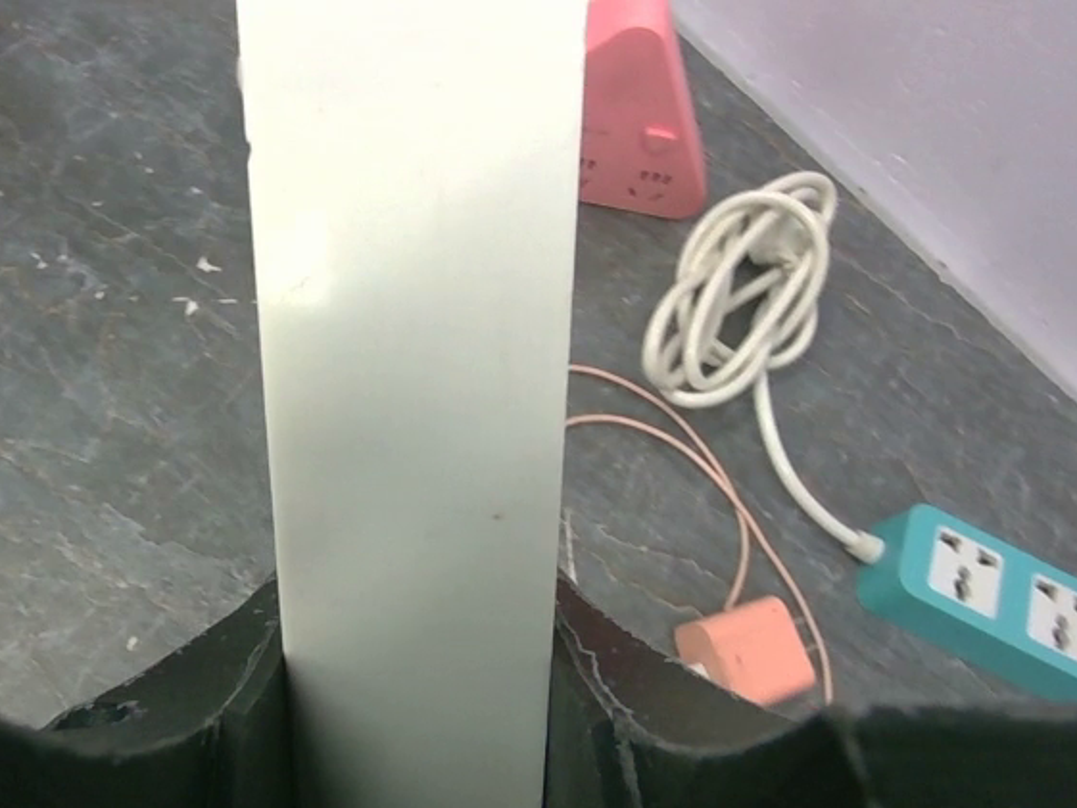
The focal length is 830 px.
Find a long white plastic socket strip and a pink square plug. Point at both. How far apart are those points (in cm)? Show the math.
Long white plastic socket strip: at (407, 95), depth ≈ 7.2 cm
Pink square plug: at (741, 643), depth ≈ 34.4 cm
Gap in the image plane ≈ 17.0 cm
Depth gap = 34.4 - 7.2 = 27.2 cm
Straight-line distance = sqrt(gap in the image plane^2 + depth gap^2) = sqrt(17.0^2 + 27.2^2) = 32.1 cm
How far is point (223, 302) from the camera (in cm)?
39.7
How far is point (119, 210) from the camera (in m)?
0.407
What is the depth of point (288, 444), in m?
0.085
